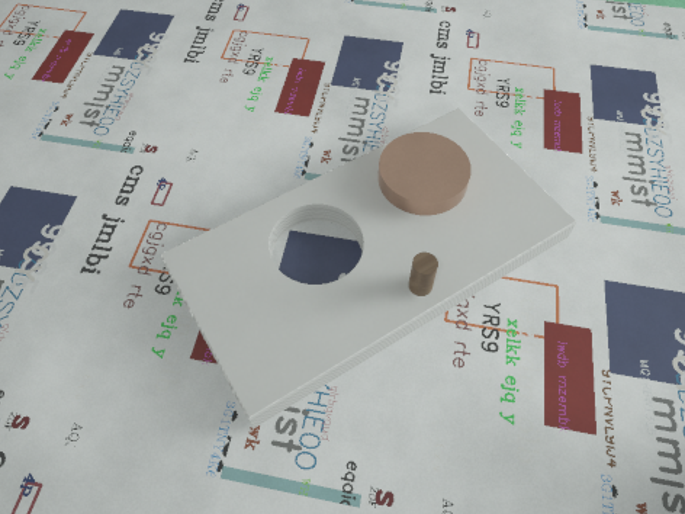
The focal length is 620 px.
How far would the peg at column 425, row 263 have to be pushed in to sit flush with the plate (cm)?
2.0

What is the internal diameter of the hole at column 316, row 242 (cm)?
4.6

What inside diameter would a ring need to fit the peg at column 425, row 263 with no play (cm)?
1.1

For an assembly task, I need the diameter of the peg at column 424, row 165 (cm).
4.6

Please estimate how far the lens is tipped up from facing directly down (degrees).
31

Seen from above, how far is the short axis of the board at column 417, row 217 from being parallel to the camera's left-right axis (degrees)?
57

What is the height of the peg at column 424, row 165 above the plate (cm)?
1.1

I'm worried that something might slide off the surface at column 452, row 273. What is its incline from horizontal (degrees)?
0

